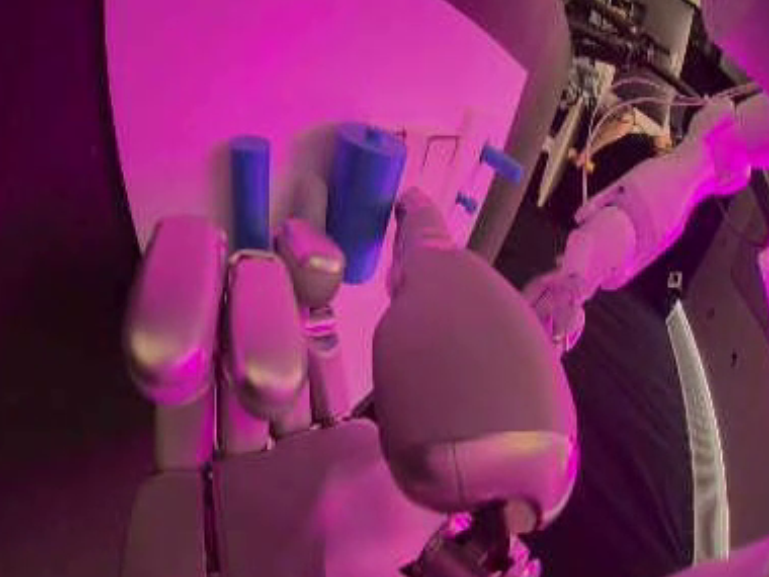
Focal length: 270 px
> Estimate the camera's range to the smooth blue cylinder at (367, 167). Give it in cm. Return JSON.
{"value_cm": 11}
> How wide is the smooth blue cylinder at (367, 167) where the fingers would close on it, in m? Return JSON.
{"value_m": 0.03}
